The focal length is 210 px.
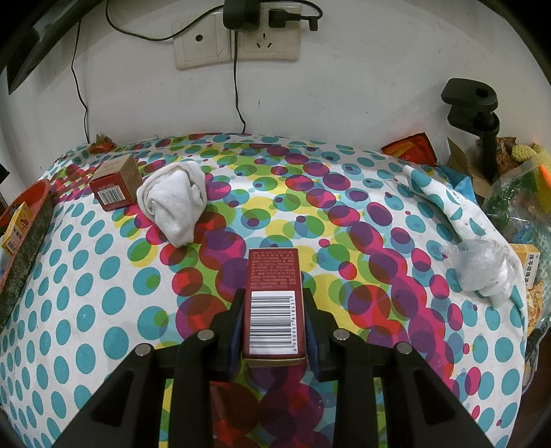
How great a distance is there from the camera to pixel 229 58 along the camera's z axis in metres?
0.20

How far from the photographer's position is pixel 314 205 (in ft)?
0.61

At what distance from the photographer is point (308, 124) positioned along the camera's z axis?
0.856 feet

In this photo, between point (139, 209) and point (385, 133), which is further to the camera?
point (385, 133)

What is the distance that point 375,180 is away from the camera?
214mm

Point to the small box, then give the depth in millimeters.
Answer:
(116, 186), 168 millimeters

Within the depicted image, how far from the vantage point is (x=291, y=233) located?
0.16 meters

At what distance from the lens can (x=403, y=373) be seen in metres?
0.05

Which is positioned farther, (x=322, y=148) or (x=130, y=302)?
(x=322, y=148)

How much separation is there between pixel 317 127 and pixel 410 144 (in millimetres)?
136

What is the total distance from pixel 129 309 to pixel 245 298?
9.4 cm

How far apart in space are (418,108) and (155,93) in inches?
15.37

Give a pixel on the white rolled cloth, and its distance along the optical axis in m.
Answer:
(173,203), 0.132 m

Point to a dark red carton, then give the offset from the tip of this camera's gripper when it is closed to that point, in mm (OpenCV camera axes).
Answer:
[273, 299], offset (0, -7, -31)

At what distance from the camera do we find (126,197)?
180 millimetres

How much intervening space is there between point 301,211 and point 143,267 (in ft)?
0.46

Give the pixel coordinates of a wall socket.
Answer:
(242, 41)

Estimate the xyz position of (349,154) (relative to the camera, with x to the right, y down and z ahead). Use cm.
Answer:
(10.2, -10.9, 25.0)

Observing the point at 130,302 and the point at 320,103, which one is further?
the point at 320,103

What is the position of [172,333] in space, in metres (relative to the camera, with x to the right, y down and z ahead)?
(-0.062, 0.060, 0.112)

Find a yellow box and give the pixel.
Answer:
(15,227)

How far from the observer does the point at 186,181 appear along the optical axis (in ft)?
0.47
